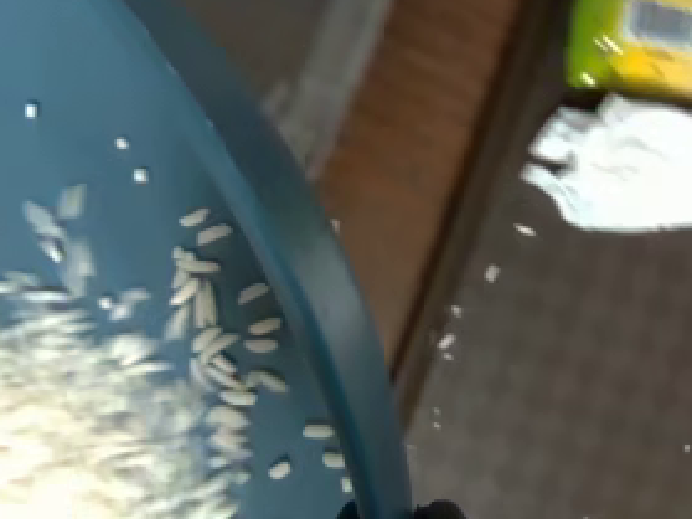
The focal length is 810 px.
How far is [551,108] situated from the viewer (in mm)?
324

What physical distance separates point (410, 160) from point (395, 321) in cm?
6.6

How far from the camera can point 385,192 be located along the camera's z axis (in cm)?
32.6

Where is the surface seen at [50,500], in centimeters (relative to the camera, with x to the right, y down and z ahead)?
(-4.8, 3.9, 13.3)

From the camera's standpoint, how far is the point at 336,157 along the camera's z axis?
32.4 centimetres

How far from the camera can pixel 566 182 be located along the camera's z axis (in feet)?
1.033

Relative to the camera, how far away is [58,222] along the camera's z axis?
119 mm

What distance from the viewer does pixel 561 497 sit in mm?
334

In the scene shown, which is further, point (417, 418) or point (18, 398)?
point (417, 418)

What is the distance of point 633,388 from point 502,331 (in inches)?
2.45

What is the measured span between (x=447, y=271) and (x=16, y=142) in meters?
0.229

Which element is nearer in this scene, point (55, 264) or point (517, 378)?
point (55, 264)

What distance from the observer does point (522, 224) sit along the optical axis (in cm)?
32.8

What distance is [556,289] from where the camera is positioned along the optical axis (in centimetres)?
33.0

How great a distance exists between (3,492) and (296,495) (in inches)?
2.10

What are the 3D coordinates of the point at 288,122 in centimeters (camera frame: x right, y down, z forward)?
(-2.2, -5.4, 31.9)

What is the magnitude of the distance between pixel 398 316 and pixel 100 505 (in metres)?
0.207

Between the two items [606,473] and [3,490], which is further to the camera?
[606,473]

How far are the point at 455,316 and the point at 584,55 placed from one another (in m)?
0.115

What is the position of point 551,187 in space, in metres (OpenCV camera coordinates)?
(0.082, -0.029, 0.316)

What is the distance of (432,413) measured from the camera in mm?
327
